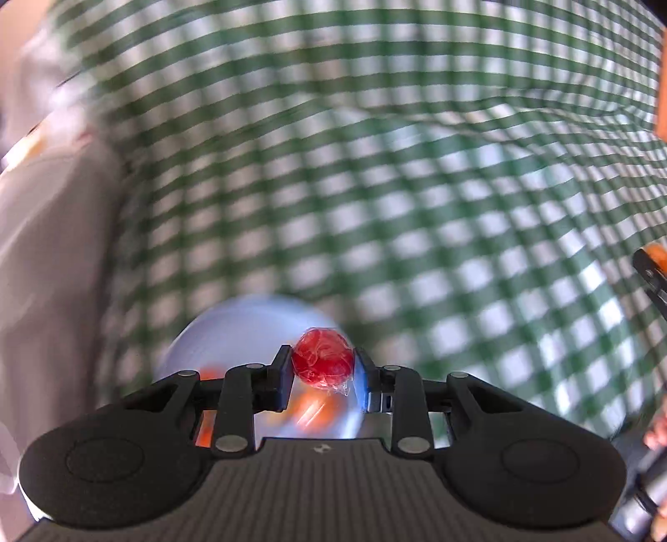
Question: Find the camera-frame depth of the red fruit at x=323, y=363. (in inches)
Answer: 5.1

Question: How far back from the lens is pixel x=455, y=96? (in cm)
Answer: 45.0

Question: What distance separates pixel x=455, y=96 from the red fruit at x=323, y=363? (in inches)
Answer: 21.1

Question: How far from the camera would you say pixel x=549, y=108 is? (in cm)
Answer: 44.5

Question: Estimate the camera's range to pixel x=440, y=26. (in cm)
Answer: 35.4

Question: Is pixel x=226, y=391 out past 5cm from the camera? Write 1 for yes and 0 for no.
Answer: 1

